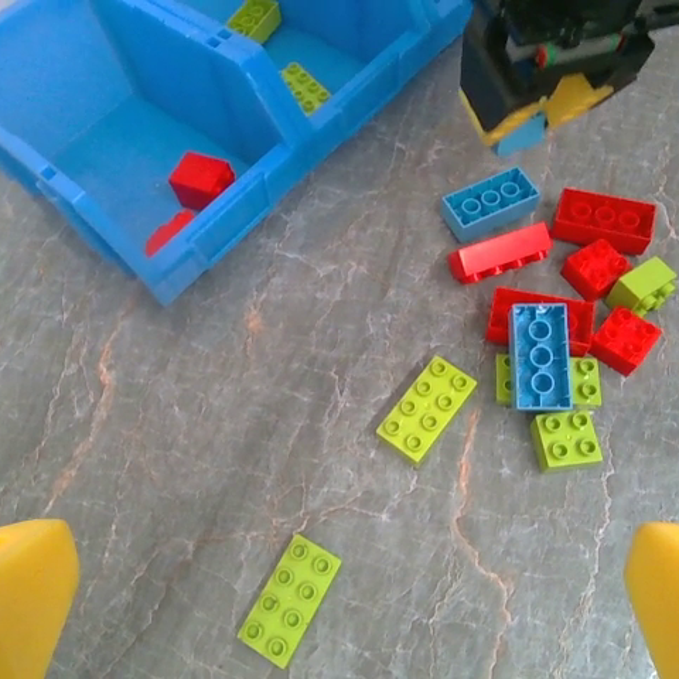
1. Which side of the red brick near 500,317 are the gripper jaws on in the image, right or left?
left
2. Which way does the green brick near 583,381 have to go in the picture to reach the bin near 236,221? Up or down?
up
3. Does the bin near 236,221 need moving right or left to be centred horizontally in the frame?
right
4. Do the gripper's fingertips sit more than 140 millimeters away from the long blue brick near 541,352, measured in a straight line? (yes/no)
yes
